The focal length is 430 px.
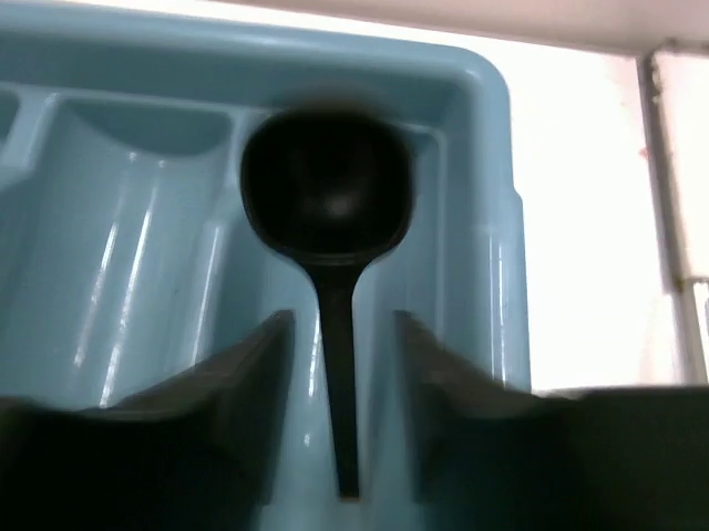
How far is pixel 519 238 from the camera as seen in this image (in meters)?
0.192

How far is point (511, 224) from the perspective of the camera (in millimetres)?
193

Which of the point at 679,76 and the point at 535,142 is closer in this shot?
the point at 535,142

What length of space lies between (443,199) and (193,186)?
0.517ft

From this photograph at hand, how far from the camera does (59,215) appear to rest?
9.55 inches

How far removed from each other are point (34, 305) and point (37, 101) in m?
0.114

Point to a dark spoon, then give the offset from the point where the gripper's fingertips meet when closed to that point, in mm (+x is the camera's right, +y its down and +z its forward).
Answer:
(329, 193), offset (-2, -37, -34)

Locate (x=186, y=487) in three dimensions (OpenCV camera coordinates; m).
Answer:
(-0.025, 0.031, 0.062)

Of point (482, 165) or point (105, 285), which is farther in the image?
point (105, 285)

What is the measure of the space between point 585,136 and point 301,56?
8.80 inches

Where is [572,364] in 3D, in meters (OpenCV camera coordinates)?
(0.133, 0.058, 0.268)

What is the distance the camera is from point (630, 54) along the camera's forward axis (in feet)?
1.151

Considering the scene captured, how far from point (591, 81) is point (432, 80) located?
192 millimetres

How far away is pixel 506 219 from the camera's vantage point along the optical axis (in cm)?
19.3

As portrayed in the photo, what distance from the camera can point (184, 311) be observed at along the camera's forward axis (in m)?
0.192

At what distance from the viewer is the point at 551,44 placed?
34.8 cm

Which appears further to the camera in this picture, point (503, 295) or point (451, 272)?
point (451, 272)

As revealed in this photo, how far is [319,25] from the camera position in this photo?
336mm
